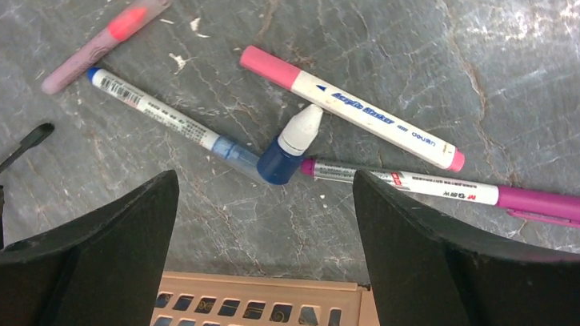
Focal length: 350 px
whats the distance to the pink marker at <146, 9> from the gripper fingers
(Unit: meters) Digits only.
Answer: 0.111
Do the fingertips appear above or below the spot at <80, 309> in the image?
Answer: above
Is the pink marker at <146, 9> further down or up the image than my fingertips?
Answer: up
